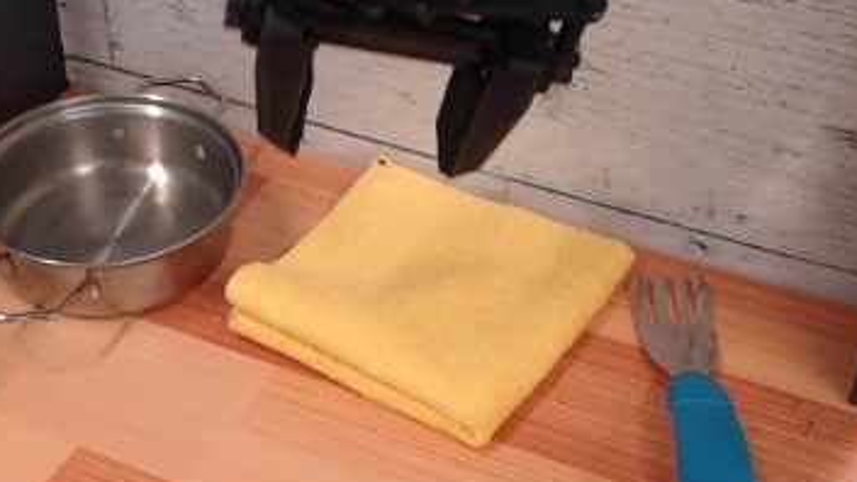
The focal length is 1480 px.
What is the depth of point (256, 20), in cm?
41.1
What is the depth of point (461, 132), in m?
0.443
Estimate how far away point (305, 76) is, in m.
0.416
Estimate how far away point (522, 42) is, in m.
0.414
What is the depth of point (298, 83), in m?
0.418
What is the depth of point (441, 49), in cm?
41.9
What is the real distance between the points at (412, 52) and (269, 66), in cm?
4.2
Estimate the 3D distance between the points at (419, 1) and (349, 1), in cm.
2.8
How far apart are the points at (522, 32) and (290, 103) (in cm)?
6.8
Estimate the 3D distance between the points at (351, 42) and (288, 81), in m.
0.021
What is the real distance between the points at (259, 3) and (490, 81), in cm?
6.8
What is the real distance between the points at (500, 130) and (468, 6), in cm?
4.7
